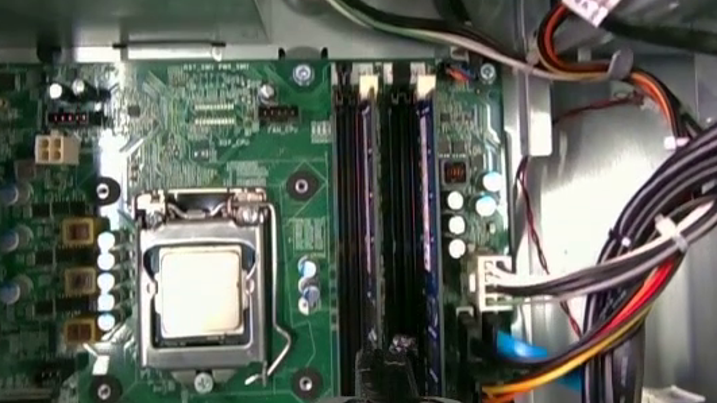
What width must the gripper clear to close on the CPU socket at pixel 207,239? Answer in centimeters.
4.7 centimeters.
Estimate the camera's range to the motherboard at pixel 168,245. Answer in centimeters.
19.8 centimeters.
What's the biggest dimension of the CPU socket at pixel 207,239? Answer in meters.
0.067 meters.
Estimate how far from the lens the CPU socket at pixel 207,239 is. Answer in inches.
7.8 inches.
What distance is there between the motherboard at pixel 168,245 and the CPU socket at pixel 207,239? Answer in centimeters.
1.5 centimeters.
